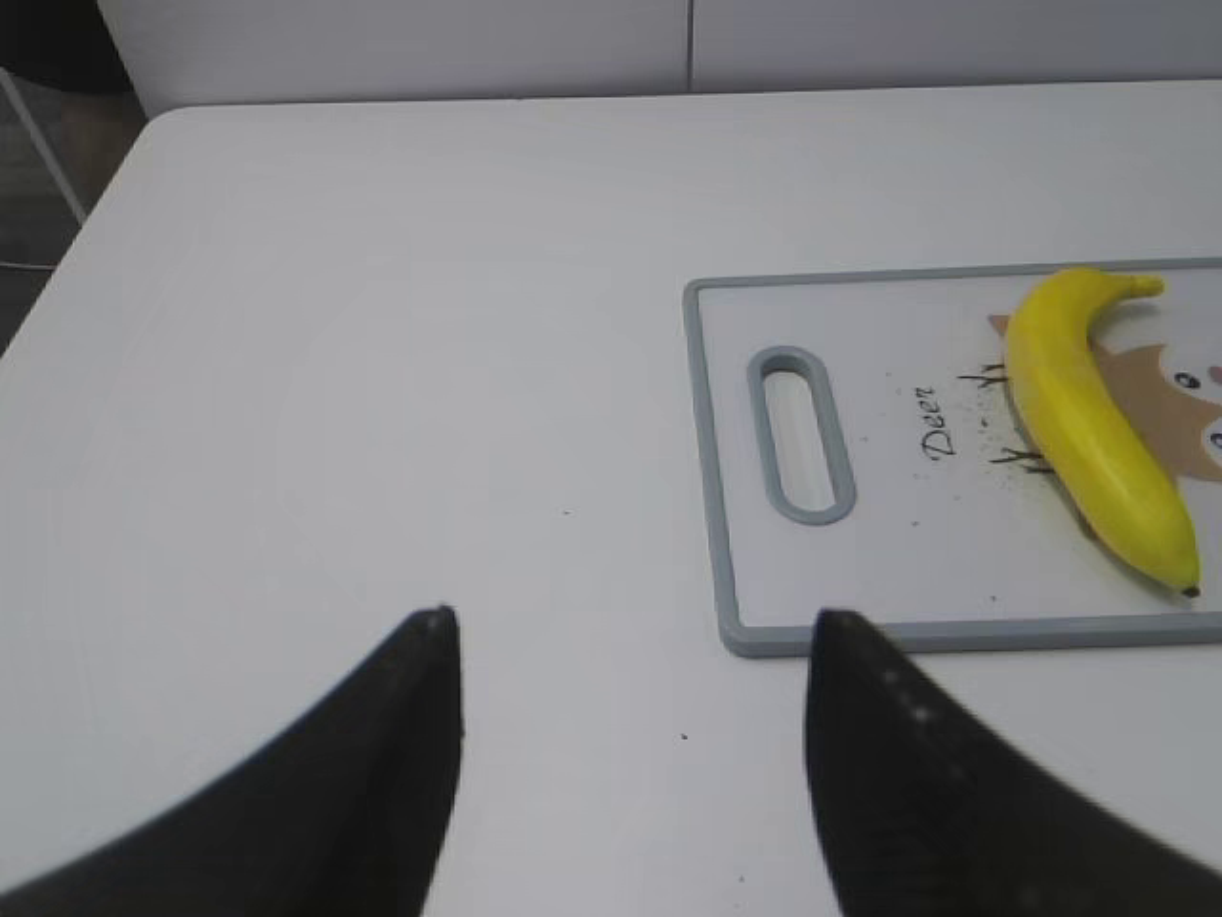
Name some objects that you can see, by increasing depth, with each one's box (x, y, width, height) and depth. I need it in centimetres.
gray cutting board: [685, 262, 537, 393]; 41.2 cm
yellow banana: [1004, 267, 195, 329]; 42.3 cm

